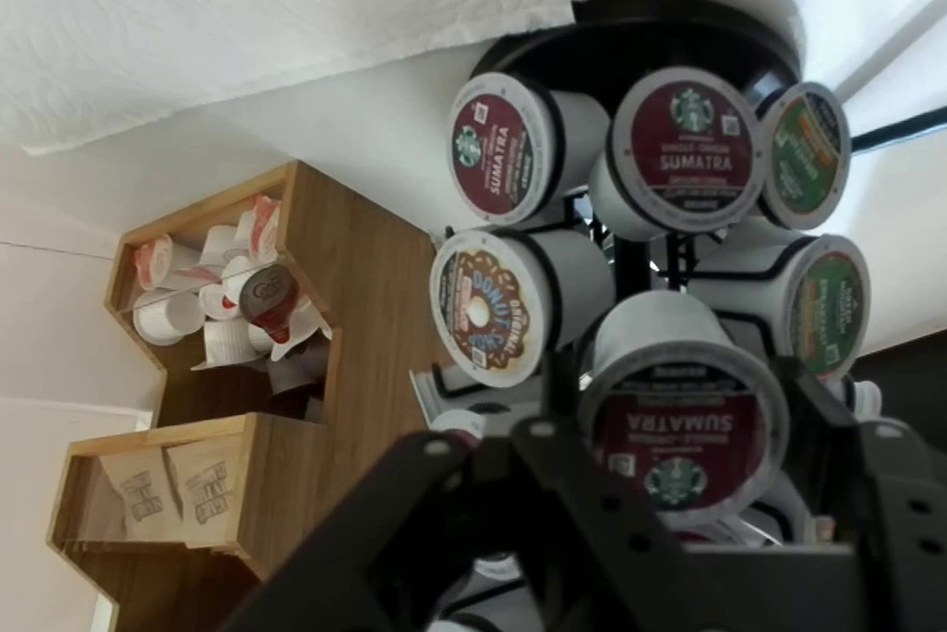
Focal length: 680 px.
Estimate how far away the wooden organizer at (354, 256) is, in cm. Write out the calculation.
Physical size ≈ 25.4 cm
Edges: (53, 548), (392, 214)
Size in the image = √((392 − 53)² + (548 − 214)²) = 476 px
Depth = focal length × physical size / size in the image = 680 × 25.4 / 476 = 36.3 cm
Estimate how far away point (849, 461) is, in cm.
12.0
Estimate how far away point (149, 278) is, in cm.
40.7
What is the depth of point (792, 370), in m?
0.15
